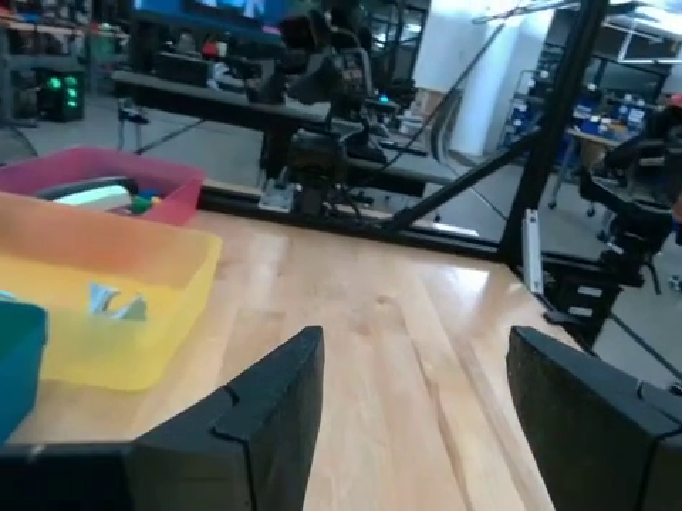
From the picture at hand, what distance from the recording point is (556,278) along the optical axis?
81.6 centimetres

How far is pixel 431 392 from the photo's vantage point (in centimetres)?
42.0

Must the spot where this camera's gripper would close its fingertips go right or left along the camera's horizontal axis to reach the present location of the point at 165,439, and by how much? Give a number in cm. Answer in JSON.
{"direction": "left", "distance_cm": 3.9}

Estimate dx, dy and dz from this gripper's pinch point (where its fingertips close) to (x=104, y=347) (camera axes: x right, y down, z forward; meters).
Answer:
(-0.185, 0.045, 0.227)

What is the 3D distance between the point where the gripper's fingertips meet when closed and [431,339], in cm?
41.6

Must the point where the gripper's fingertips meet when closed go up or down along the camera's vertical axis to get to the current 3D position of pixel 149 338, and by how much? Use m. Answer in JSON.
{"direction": "down", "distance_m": 0.040}

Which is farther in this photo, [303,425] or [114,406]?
[114,406]

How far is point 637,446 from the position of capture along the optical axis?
0.190ft

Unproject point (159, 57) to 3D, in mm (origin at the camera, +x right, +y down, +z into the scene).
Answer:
(-392, -431, 1026)

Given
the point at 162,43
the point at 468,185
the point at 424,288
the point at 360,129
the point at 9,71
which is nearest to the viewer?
the point at 424,288

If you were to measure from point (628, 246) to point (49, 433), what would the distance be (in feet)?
2.949

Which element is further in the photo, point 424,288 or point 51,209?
point 424,288

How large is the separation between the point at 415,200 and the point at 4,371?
0.926 metres

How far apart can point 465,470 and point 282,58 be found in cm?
55.3

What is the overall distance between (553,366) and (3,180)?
628 mm

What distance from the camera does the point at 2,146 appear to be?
8.177 feet

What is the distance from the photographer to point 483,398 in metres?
0.425

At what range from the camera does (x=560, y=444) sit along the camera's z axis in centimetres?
7.8

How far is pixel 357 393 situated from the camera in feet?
1.308

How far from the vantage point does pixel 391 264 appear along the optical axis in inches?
27.13

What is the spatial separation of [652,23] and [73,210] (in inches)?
215.94

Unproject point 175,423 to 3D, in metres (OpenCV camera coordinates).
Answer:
(-0.023, 0.023, 0.064)

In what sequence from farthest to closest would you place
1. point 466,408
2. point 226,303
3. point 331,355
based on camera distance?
point 226,303
point 331,355
point 466,408

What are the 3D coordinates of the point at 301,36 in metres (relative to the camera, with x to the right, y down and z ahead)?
(-0.049, -0.283, 0.599)

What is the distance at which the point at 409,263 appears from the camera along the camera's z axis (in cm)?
71.0

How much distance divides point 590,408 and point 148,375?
35.0cm

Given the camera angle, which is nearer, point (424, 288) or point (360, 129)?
point (424, 288)
